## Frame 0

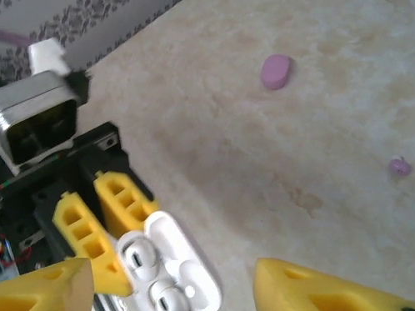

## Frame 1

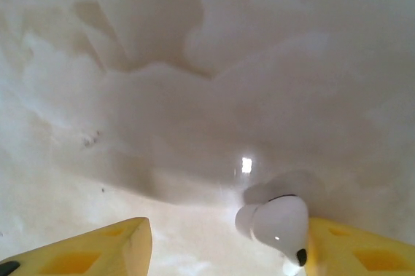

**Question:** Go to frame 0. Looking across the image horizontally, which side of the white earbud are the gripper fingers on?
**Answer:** Right.

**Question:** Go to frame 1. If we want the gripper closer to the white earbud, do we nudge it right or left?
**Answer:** Right.

